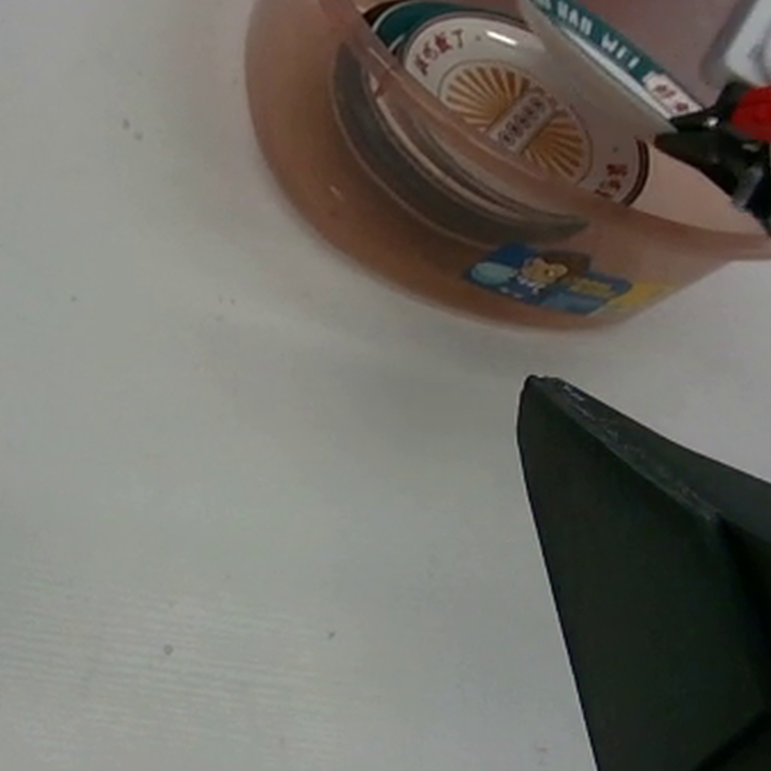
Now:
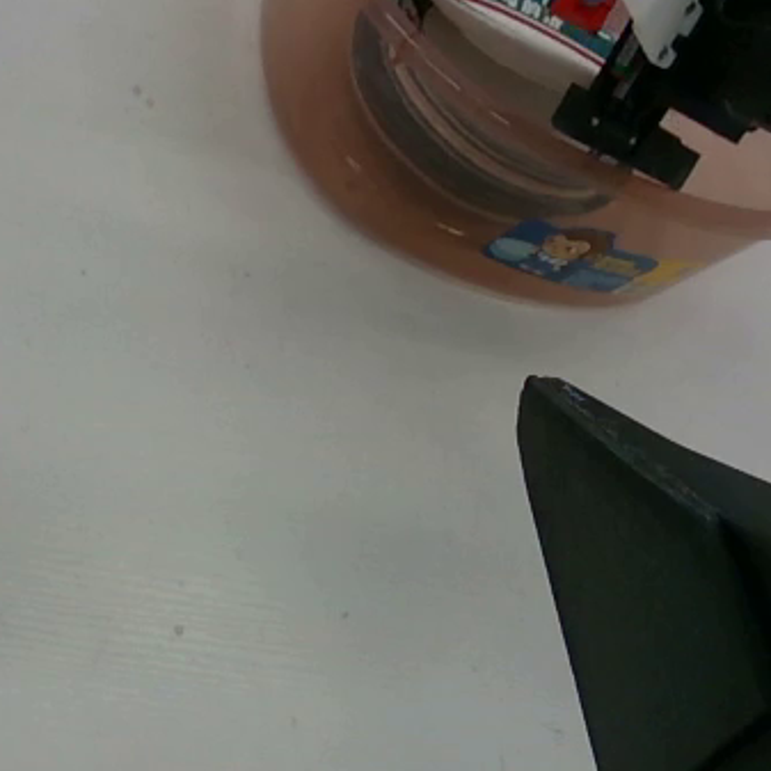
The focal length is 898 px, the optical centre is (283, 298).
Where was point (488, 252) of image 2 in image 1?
[469, 277]
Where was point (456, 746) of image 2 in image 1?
[445, 764]
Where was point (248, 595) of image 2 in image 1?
[237, 615]
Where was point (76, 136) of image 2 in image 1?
[66, 166]
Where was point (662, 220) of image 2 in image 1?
[634, 242]
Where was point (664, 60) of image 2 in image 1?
moved
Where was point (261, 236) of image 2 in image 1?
[248, 264]
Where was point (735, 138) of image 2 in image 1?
moved
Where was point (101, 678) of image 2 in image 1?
[92, 697]
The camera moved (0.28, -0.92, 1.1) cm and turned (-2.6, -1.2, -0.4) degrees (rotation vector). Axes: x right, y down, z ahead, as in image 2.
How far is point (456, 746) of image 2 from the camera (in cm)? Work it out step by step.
Match in image 1: (445, 764)
Lens distortion: small
Without the rotation = (445, 764) rotated by (2.6, 1.2, 0.4) degrees = (458, 716)
Shift in y = 716 − 746 = -30 px
Pixels from centre = 716 − 298 = 418 px
Depth = (focal length × move down − pixels from centre × move ahead) ÷ shift = (898 × (-0.92) − 418 × 1.1) ÷ (-30) = (-826.16 − 459.8) ÷ (-30) = -1285.96 ÷ (-30) = 42.9 cm
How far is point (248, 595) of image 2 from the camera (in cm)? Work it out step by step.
Match in image 1: (237, 615)
Lens distortion: small
Without the rotation = (237, 615) rotated by (2.6, 1.2, 0.4) degrees = (254, 569)
Shift in y = 569 − 595 = -26 px
Pixels from centre = 569 − 298 = 271 px
Depth = (focal length × move down − pixels from centre × move ahead) ÷ shift = (898 × (-0.92) − 271 × 1.1) ÷ (-26) = (-826.16 − 298.1) ÷ (-26) = -1124.26 ÷ (-26) = 43.2 cm
